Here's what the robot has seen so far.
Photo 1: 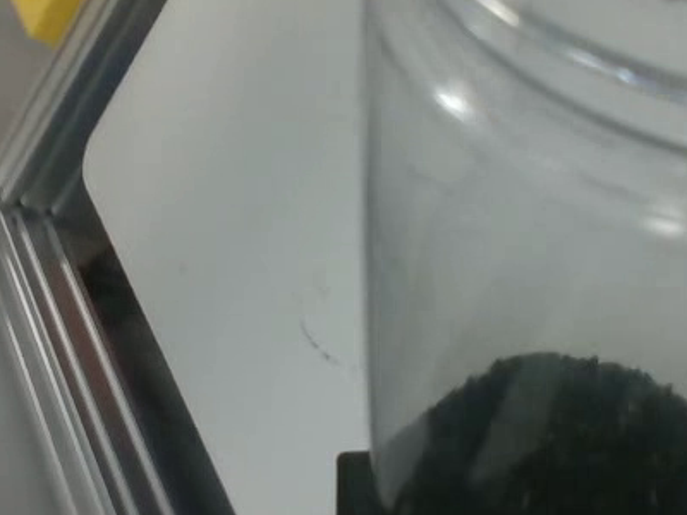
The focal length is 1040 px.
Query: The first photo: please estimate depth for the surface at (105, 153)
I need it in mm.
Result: 737mm
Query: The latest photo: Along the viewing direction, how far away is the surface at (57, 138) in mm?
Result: 889mm
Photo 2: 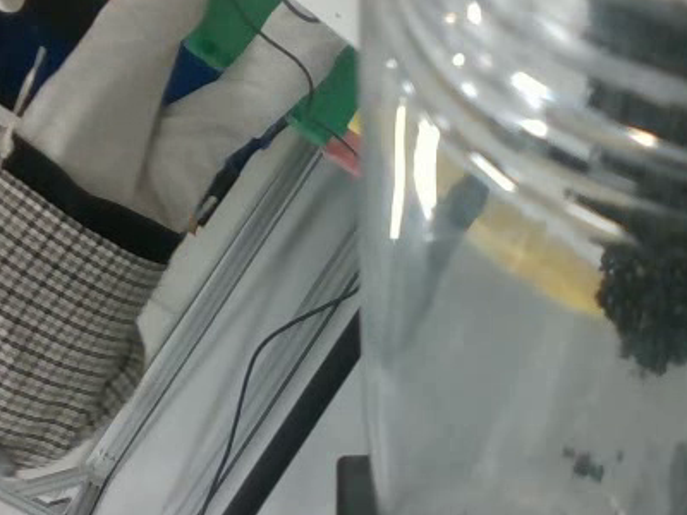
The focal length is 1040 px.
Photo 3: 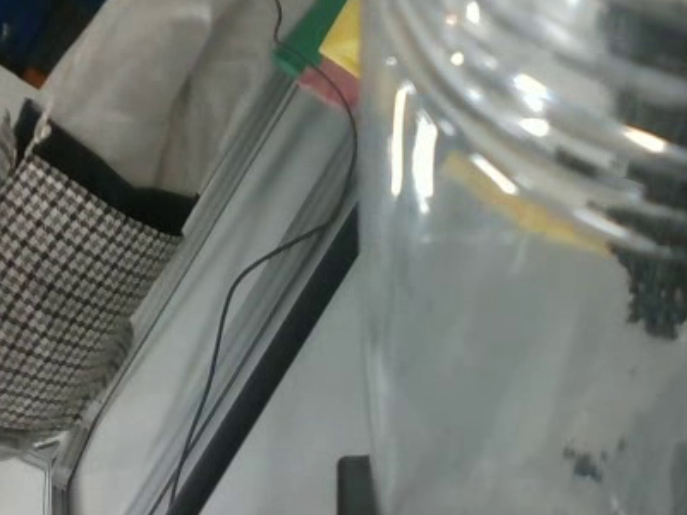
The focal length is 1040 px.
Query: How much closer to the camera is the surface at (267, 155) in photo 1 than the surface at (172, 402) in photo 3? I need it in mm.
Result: 1789mm
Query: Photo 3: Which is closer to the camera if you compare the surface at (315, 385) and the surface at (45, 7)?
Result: the surface at (315, 385)
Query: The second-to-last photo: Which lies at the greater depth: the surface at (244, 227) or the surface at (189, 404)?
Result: the surface at (244, 227)
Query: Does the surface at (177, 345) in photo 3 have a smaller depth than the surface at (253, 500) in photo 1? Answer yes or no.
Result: no
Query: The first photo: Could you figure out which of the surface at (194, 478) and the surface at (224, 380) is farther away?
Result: the surface at (194, 478)
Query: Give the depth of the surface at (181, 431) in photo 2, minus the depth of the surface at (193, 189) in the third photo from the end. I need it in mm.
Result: 1943mm
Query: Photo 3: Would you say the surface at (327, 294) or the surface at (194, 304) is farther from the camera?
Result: the surface at (194, 304)
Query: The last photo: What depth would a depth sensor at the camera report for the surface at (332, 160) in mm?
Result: 2400mm
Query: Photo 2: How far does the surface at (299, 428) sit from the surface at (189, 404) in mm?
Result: 2012mm
